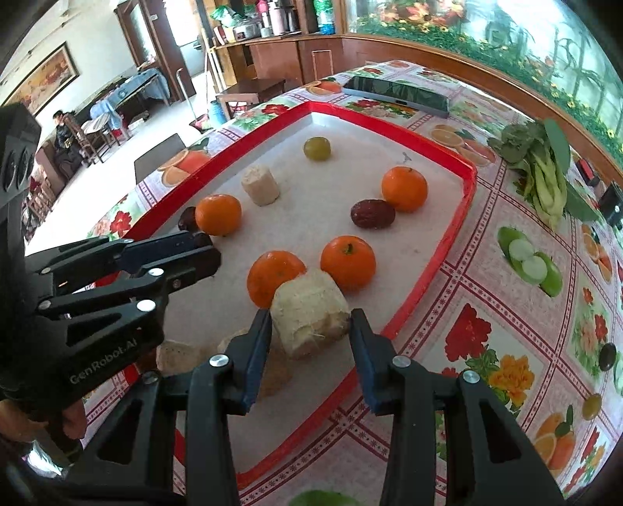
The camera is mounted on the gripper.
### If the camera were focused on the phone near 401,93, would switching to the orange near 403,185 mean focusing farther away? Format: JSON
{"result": "no"}

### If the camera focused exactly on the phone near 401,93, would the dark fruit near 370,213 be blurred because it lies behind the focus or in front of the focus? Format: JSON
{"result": "in front of the focus"}

